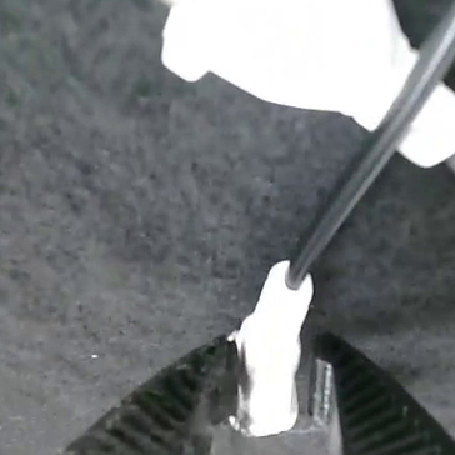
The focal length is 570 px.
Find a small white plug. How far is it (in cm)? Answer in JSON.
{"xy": [268, 331], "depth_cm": 11.5}
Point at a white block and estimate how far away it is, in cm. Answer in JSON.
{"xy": [286, 44], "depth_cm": 6.9}
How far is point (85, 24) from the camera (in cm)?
7.6
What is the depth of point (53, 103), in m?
0.09
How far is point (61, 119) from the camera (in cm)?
8.9
